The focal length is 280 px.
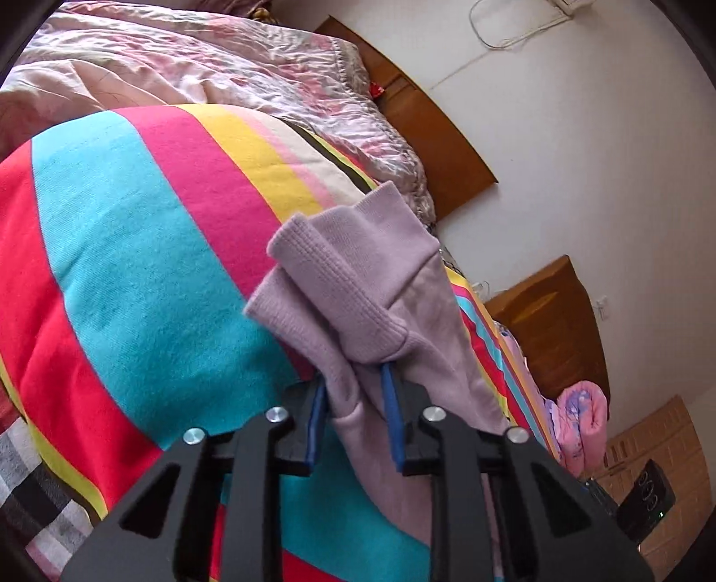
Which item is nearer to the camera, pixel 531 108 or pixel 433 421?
pixel 433 421

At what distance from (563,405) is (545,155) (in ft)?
5.378

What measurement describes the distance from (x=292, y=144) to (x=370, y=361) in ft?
0.633

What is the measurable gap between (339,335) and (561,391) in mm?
2218

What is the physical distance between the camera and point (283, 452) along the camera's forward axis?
0.067 meters

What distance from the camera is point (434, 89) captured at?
4.093ft

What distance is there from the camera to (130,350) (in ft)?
0.220

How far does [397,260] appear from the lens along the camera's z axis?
0.158 m

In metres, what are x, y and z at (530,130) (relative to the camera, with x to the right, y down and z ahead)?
(0.989, -0.923, 1.168)

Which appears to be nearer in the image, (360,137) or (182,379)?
(182,379)

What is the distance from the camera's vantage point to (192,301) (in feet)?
0.292

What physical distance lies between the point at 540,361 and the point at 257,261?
1.946m

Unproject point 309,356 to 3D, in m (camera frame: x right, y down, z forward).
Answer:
(-0.018, 0.024, 0.098)

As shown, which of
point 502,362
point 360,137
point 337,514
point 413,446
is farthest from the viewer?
point 360,137

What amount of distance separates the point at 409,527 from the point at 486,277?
171.6 centimetres

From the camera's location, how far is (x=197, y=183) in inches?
4.33

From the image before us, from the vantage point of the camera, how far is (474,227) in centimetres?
152.3

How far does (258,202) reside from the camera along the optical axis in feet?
0.435

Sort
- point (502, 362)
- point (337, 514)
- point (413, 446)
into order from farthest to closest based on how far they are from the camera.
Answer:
point (502, 362) → point (337, 514) → point (413, 446)

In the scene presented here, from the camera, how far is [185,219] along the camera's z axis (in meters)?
0.099

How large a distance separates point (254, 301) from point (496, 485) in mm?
98

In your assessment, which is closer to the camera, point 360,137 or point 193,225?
point 193,225

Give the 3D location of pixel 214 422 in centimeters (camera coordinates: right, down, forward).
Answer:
(-5.1, 4.7, 8.1)
